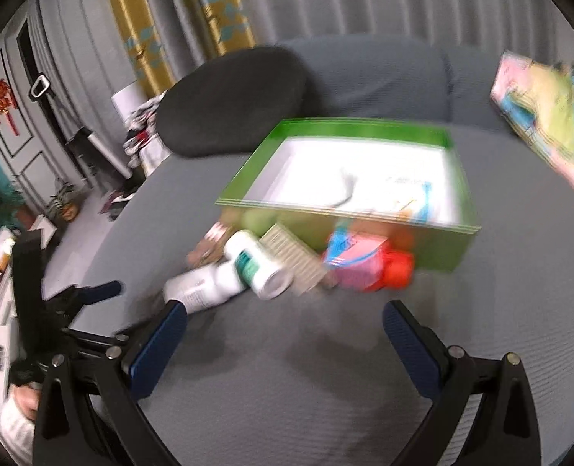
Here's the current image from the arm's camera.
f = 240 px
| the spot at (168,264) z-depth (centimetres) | 31 |
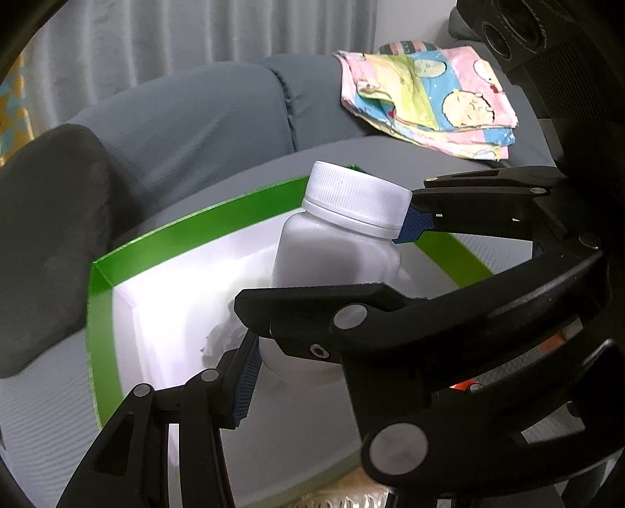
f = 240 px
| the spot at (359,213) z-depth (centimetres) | 7 |
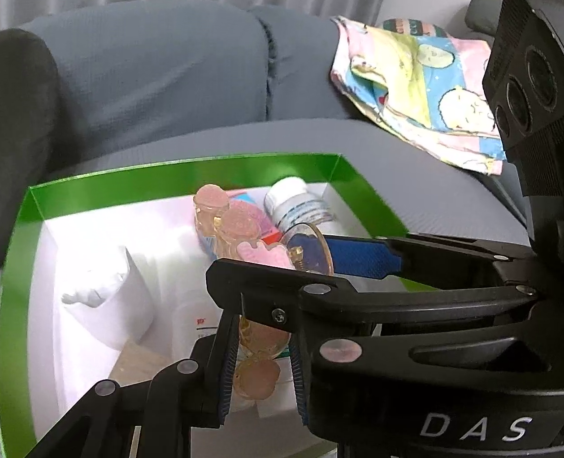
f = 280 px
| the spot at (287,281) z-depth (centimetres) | 8 |
